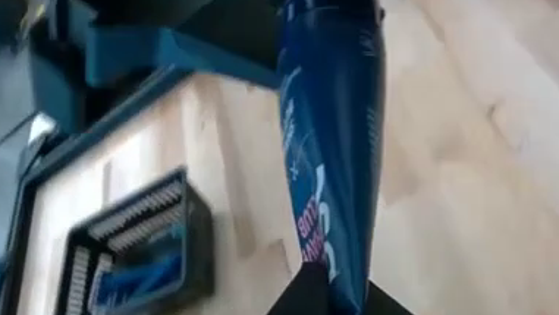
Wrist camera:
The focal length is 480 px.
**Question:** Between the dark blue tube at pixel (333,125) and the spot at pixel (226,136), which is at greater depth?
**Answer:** spot at pixel (226,136)

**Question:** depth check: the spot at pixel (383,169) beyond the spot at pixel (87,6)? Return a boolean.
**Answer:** True

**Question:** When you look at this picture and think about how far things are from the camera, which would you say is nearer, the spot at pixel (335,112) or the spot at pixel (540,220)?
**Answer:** spot at pixel (335,112)

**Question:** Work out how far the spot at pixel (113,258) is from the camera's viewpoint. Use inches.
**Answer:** 18.7

